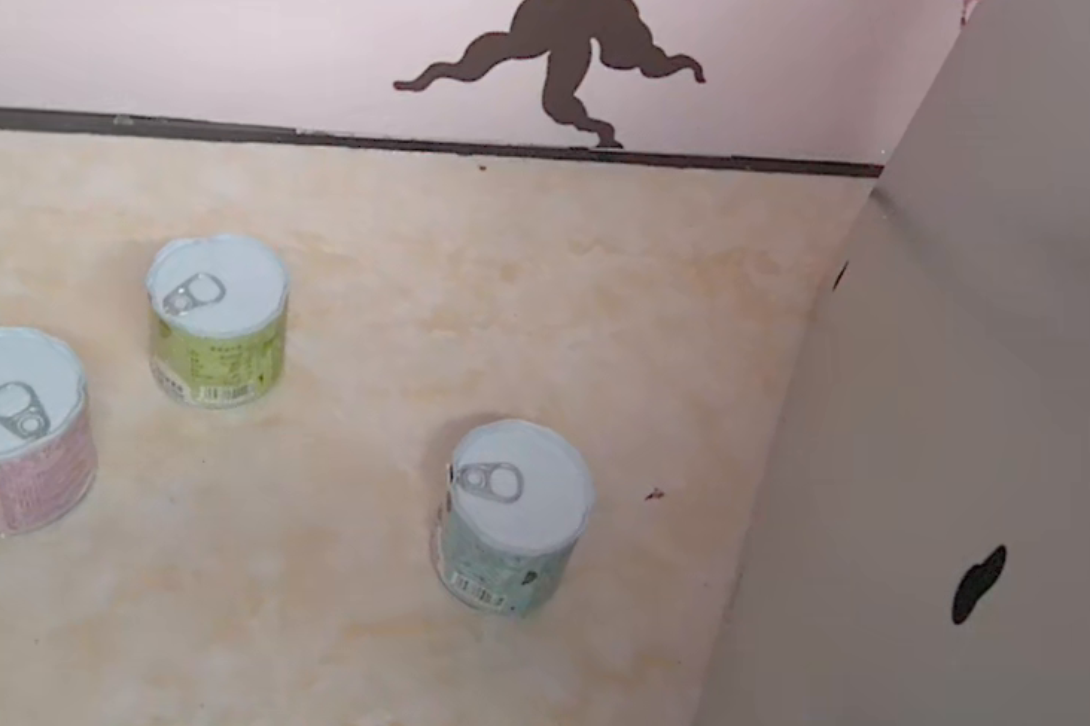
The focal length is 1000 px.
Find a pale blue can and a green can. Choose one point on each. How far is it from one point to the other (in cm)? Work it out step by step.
Pale blue can: at (514, 511), depth: about 49.0 cm
Green can: at (216, 317), depth: about 52.7 cm
Offset in the image plane: about 18.1 cm
Depth offset = 52.7 - 49.0 = 3.7 cm
Total distance = sqrt(offset in the image plane^2 + depth offset^2) = sqrt(18.1^2 + 3.7^2) = 18.5 cm
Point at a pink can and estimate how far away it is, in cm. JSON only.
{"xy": [5, 429], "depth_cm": 45.5}
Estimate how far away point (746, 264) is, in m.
0.75
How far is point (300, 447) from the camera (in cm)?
55.7
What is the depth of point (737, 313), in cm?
71.3
